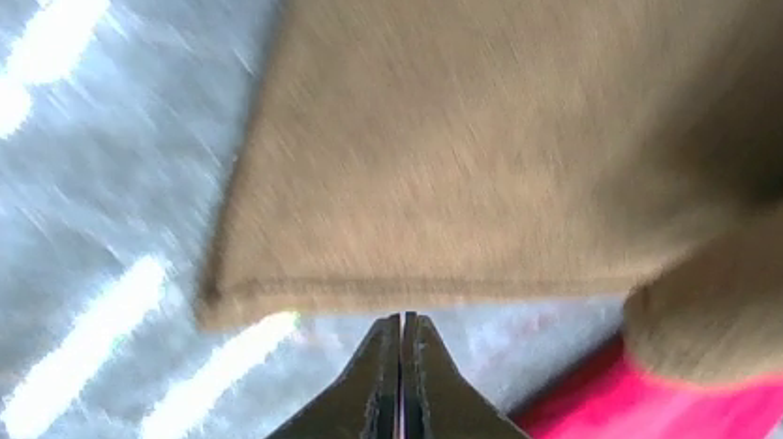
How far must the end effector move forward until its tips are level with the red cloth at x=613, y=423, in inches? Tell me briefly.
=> The red cloth: 2.5 inches.
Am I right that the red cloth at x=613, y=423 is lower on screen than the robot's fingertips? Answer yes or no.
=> Yes.
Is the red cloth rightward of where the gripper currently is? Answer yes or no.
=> yes
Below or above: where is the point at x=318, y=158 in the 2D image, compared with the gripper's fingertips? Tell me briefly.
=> The point at x=318, y=158 appears above the gripper's fingertips in the 2D image.
